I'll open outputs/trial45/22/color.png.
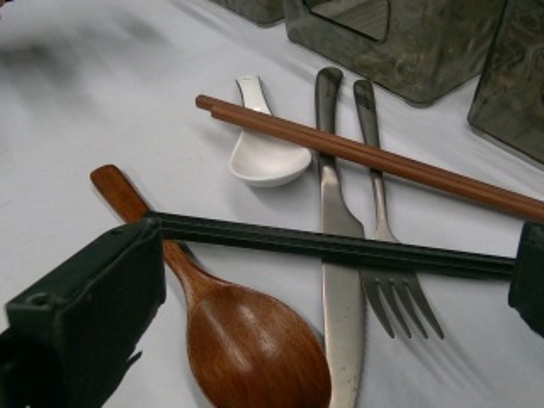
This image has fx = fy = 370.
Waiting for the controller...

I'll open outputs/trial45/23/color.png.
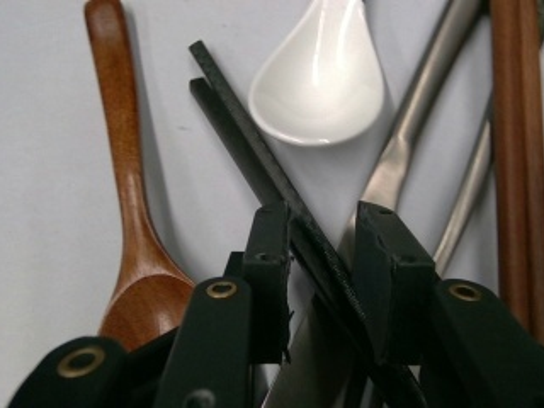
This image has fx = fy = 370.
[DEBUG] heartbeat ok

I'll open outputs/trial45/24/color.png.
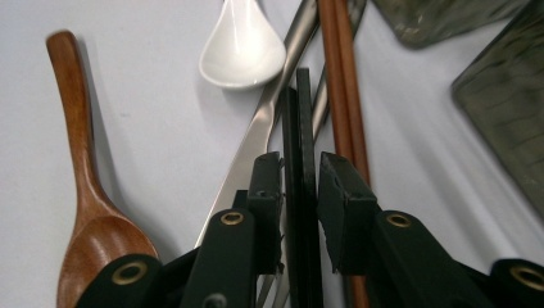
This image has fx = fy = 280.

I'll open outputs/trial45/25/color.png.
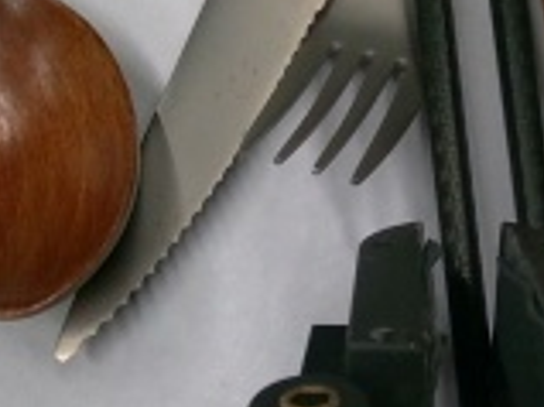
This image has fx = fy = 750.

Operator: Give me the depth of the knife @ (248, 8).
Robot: 13.2 cm
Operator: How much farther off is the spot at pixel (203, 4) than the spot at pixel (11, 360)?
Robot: 2.0 cm
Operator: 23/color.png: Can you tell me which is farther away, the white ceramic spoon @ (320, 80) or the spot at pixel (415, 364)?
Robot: the white ceramic spoon @ (320, 80)
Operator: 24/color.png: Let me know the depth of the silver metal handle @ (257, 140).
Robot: 13.1 cm
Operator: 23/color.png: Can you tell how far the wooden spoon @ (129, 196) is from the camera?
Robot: 11.8 cm
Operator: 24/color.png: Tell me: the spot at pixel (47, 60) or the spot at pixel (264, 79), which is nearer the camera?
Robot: the spot at pixel (264, 79)
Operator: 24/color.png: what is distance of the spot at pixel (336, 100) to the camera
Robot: 13.1 cm
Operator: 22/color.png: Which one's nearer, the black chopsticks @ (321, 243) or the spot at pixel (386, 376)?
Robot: the spot at pixel (386, 376)
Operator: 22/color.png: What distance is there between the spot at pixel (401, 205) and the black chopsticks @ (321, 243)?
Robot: 4.8 cm
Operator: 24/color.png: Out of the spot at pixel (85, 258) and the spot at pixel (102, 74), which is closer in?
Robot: the spot at pixel (85, 258)
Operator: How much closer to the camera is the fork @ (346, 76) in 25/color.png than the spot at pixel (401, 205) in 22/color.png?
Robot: 5.2 cm
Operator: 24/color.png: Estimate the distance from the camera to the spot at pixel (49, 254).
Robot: 11.9 cm
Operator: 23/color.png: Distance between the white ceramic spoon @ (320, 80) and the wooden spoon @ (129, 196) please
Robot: 7.3 cm
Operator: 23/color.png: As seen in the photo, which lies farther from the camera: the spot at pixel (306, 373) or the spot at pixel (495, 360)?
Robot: the spot at pixel (306, 373)
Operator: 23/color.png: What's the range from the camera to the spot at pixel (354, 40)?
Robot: 12.8 cm
